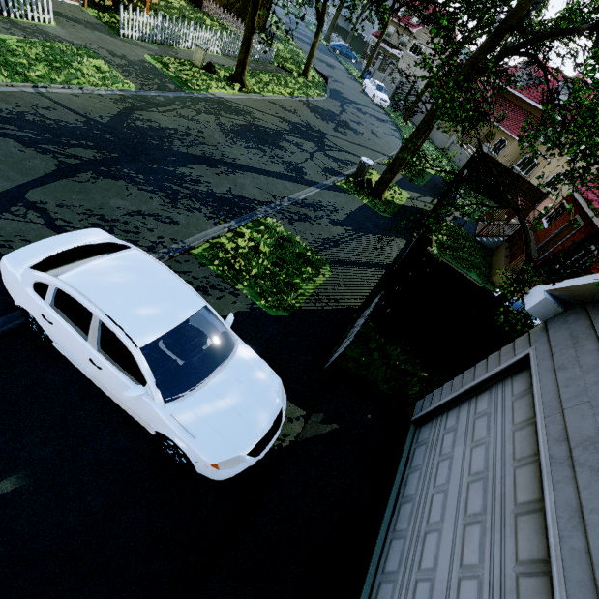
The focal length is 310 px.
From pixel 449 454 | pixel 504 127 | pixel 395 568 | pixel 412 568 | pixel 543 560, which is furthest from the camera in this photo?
pixel 504 127

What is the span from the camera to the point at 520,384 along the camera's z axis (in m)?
4.07

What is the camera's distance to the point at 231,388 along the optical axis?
14.1ft

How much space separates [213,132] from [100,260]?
9.35m

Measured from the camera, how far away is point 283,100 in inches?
723

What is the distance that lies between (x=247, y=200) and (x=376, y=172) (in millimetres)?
9396

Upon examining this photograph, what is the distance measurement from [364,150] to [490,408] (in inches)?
699

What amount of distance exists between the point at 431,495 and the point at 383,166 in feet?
57.7

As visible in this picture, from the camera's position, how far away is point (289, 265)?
26.9 feet

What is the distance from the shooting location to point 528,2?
9.22 metres

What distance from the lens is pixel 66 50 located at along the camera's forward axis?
10860 millimetres

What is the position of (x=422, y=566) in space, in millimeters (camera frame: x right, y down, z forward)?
(1346, 2927, 3385)

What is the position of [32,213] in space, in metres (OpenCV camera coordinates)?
(-5.26, -1.70, 6.12)

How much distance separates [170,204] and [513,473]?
27.9 ft

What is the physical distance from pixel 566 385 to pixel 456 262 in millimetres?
10510

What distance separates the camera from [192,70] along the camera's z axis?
1487cm

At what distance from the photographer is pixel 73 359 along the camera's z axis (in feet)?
14.4

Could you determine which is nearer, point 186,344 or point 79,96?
point 186,344

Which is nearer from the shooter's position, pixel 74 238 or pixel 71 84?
pixel 74 238

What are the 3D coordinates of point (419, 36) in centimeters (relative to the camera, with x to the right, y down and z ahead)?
(1594, -3502, 4117)

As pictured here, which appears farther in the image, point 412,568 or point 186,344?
point 186,344

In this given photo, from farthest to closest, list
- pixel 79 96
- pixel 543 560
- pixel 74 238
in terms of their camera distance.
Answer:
pixel 79 96 > pixel 74 238 > pixel 543 560

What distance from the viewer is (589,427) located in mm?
2691
